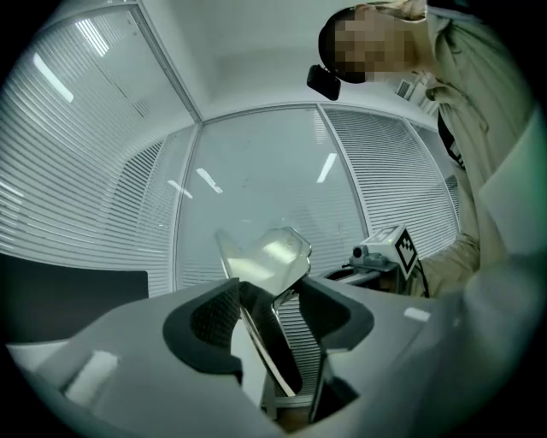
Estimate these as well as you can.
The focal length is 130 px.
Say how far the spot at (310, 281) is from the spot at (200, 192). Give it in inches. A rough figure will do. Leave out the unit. 33
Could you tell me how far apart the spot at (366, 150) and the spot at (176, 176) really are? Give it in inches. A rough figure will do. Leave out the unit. 53
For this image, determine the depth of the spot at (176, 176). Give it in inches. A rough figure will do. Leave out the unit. 29
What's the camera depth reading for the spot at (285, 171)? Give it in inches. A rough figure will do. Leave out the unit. 29
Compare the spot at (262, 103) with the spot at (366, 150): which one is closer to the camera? spot at (366, 150)
